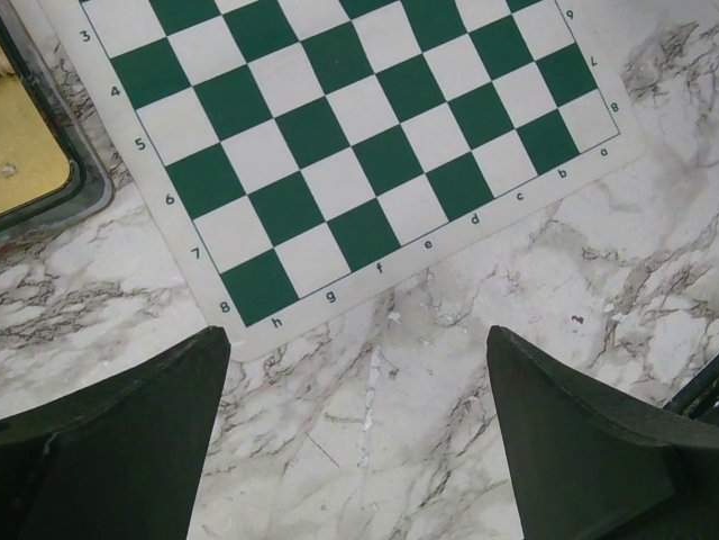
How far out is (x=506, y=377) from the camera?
127 millimetres

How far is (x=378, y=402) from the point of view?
0.316 metres

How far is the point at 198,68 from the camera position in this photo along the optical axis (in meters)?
0.311

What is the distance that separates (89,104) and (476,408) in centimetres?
31.3

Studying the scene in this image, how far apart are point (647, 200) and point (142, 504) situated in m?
0.374

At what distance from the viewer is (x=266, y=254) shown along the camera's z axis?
310mm

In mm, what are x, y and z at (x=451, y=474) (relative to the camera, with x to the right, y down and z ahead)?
(61, 136, 320)

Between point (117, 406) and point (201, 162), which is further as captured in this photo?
point (201, 162)

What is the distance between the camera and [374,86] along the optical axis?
32.5cm

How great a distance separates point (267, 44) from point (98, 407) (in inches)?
11.29

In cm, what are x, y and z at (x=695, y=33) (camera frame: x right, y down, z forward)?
(26.0, -18.3, 36.3)

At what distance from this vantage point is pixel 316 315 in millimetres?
312

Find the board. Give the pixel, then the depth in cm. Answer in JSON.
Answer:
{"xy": [347, 146], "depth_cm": 32.1}

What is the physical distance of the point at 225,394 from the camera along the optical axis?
303 mm

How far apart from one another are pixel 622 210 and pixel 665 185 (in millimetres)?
42

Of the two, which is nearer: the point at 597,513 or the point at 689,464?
the point at 689,464

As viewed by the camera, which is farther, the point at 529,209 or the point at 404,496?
the point at 529,209

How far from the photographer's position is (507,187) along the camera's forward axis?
33.4cm
